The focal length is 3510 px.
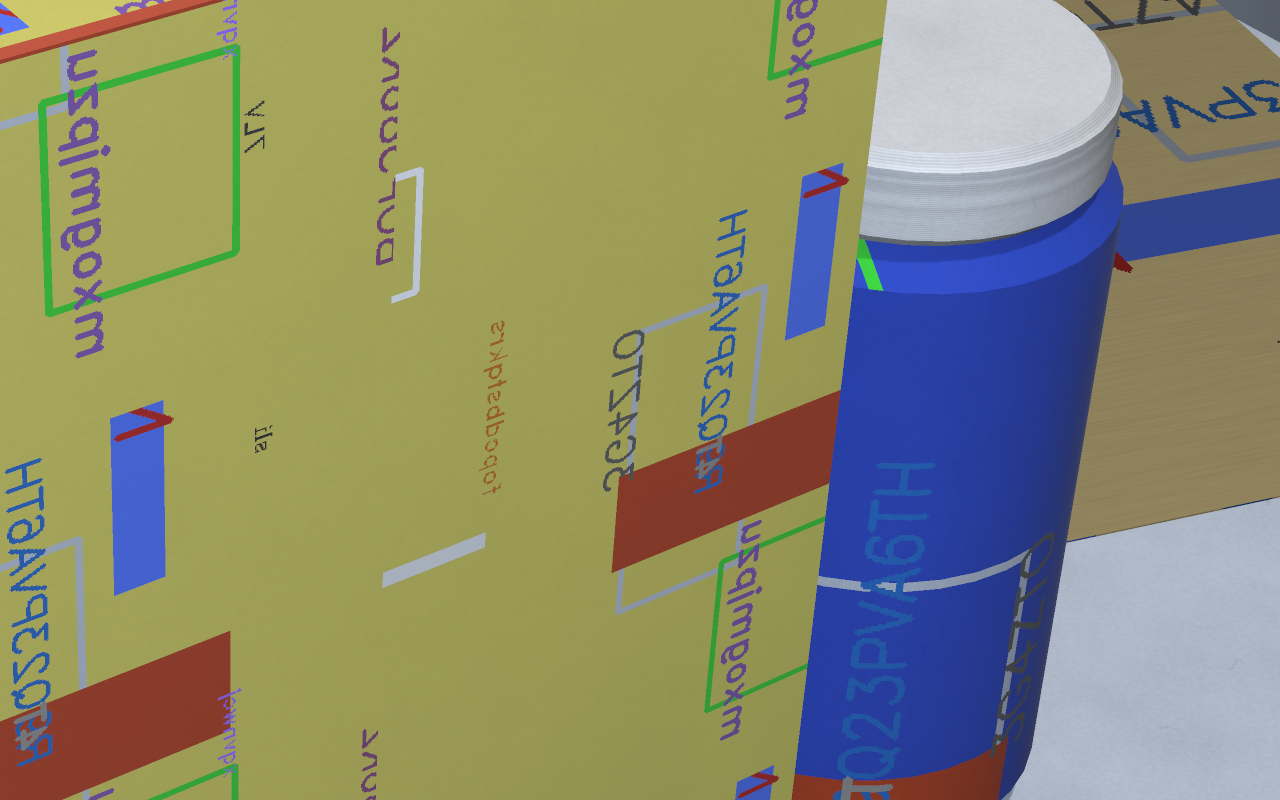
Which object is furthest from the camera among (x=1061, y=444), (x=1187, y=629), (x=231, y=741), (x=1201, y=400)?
(x=1201, y=400)

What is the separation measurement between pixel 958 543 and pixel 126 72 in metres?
0.202

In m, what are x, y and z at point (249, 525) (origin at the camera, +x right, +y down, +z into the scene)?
(-0.044, 0.014, 0.391)

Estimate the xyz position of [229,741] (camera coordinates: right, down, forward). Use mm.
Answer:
(-48, 40, 406)

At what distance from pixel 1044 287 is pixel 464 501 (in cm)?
11.8

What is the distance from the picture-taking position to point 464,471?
40.9 centimetres

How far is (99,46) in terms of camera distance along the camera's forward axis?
1.130ft

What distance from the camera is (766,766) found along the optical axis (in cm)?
47.7

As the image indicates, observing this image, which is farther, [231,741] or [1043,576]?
[1043,576]

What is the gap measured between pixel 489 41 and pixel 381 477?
0.055 m

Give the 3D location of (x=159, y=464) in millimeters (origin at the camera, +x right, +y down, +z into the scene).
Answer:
(-52, 7, 377)

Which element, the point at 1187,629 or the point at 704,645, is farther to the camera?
the point at 1187,629

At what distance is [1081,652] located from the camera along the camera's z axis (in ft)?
1.976

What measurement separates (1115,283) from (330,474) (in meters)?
0.334

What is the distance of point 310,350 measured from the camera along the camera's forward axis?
1.257 feet

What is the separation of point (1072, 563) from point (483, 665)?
0.217 m

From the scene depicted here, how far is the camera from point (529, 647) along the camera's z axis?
43.2 cm

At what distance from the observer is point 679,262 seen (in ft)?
1.359

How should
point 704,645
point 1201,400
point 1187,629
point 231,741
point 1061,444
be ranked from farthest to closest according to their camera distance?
point 1201,400
point 1187,629
point 1061,444
point 704,645
point 231,741

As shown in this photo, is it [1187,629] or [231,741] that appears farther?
[1187,629]

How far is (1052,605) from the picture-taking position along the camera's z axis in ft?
1.797

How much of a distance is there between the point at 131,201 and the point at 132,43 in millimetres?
18

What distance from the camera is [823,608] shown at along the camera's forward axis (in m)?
0.521
